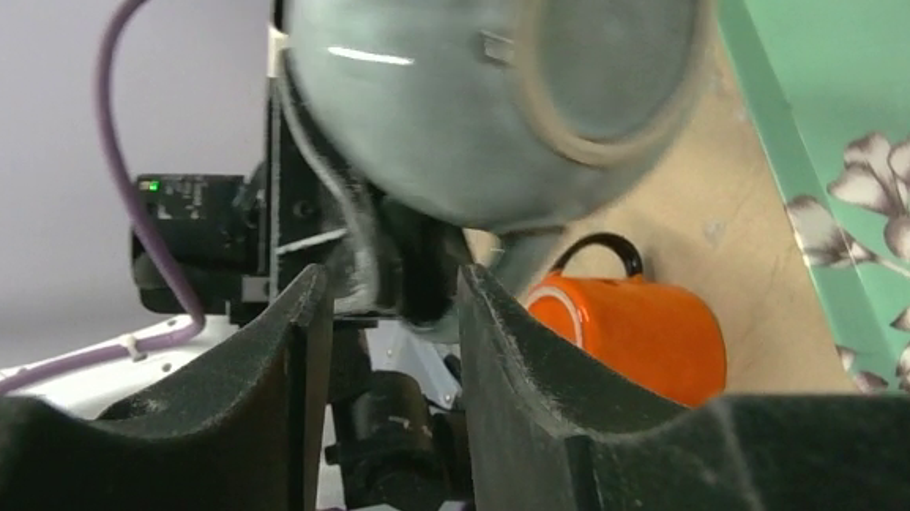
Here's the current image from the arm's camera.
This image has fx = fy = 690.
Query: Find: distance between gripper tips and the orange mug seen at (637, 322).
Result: Roughly 23.9 cm.
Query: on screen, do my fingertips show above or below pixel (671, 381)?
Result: Above.
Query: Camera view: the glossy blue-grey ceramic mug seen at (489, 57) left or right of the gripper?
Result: Right.
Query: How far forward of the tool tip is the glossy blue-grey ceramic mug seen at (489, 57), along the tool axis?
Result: Roughly 4.2 cm.
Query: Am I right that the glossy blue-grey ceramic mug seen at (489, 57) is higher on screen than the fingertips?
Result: Yes.
